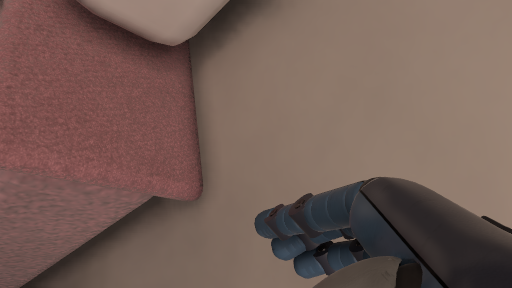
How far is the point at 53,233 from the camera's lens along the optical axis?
61.6 centimetres

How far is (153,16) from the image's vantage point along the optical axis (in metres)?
0.51

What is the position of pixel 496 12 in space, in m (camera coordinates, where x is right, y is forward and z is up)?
(0.203, 0.311, 0.111)

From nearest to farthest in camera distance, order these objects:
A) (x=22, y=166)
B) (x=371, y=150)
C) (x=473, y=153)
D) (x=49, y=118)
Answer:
(x=473, y=153) < (x=371, y=150) < (x=22, y=166) < (x=49, y=118)

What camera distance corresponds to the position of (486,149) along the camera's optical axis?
0.29m

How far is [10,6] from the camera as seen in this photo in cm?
45.4

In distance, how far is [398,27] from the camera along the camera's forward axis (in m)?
0.38

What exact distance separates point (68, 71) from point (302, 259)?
411mm

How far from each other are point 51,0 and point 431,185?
51.5 centimetres

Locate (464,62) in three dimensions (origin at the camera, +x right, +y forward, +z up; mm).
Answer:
(181, 319, 71)

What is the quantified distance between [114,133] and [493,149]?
16.11 inches

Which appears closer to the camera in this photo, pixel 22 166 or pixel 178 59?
pixel 22 166

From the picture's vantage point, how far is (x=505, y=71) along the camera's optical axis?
0.967 ft

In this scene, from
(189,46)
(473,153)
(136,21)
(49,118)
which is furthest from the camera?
(189,46)

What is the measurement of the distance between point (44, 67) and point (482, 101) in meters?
0.47

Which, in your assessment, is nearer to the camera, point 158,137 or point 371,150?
point 371,150

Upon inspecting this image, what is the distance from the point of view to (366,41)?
0.40 metres

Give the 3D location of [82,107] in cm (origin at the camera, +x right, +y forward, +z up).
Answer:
(-21.4, 45.4, 4.5)

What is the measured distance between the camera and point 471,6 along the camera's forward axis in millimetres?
327

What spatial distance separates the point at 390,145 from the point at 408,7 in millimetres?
144

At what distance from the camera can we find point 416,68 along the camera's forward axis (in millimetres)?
350

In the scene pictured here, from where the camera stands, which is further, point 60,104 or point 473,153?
point 60,104

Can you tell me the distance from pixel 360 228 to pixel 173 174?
0.43 metres
